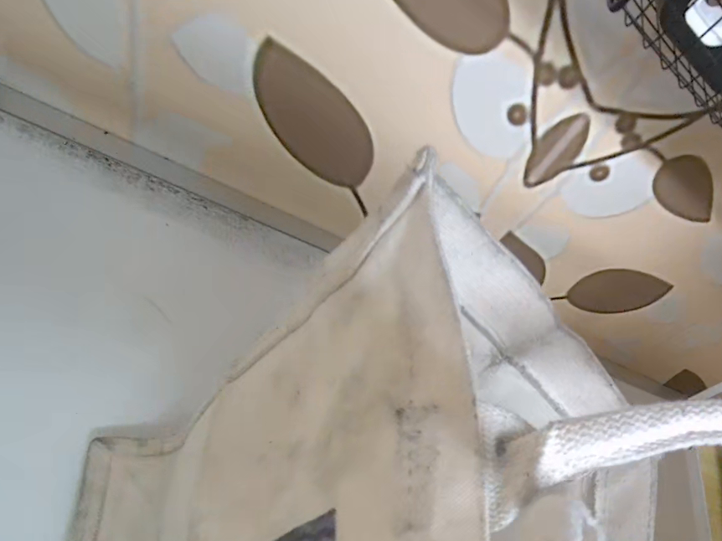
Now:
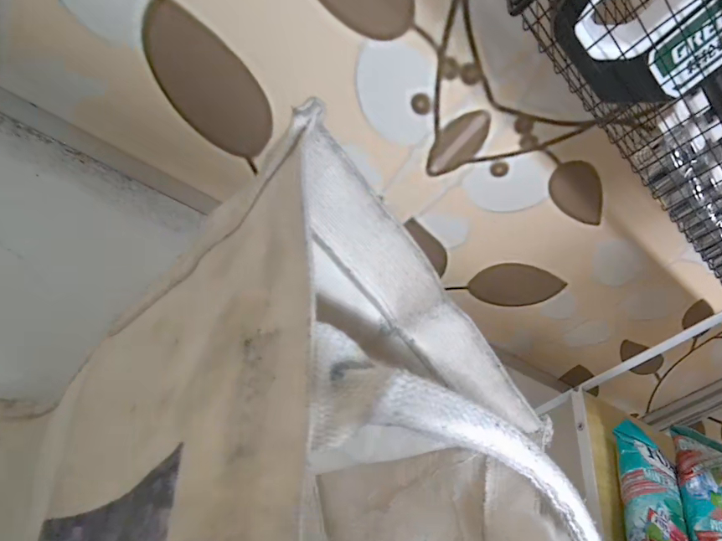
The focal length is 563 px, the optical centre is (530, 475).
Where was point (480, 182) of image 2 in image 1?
[579, 188]
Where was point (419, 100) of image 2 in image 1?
[515, 110]
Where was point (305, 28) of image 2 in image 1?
[401, 53]
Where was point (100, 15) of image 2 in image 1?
[217, 69]
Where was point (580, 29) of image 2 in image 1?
[691, 15]
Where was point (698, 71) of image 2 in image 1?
out of view
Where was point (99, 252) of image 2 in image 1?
[219, 292]
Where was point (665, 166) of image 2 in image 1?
out of view
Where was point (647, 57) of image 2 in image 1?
out of view
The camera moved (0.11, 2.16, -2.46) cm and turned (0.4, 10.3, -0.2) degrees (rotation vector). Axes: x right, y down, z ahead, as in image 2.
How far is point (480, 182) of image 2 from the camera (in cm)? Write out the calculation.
Same point in image 1: (579, 188)
Lens distortion: small, but non-square pixels can throw off triangulation
Depth by eye: about 53.5 cm
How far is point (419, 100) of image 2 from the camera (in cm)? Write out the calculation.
Same point in image 1: (515, 110)
Lens distortion: small, but non-square pixels can throw off triangulation
Depth by eye: about 45.6 cm
